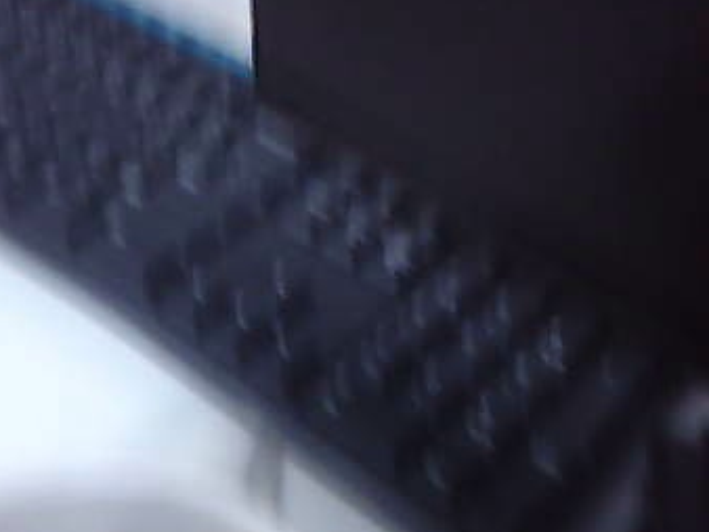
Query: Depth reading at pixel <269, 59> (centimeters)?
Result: It's roughly 27.5cm from the lens.
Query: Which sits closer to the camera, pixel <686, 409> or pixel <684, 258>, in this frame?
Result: I'd say pixel <684, 258>.
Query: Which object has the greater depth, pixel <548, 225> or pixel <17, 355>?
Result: Pixel <17, 355> lies farther out.
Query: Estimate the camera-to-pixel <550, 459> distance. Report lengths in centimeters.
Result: I'd say 27.1cm.
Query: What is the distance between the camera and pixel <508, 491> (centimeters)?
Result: Estimated at 26.3cm.
